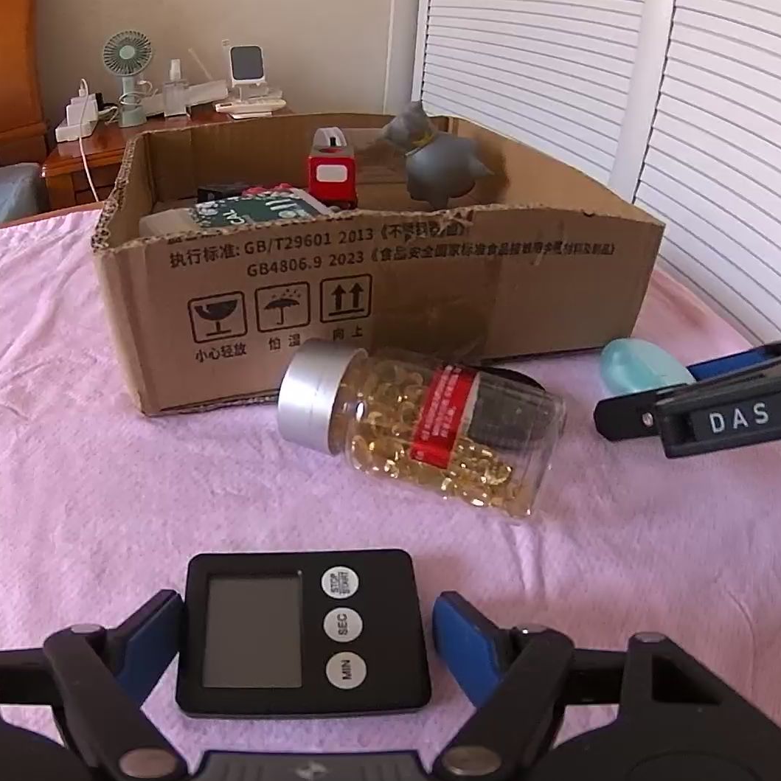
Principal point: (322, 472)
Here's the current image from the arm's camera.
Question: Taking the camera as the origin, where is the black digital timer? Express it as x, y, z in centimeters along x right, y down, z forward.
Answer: (-0.1, 4.3, 14.2)

